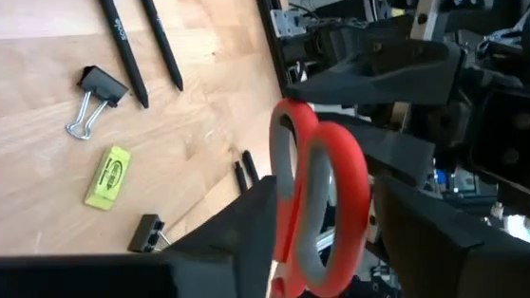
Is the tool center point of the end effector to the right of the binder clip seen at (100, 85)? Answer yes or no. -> yes
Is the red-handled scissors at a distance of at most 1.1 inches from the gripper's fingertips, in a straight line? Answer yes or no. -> yes
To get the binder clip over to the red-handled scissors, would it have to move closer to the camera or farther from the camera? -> closer
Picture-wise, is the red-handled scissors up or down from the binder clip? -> down
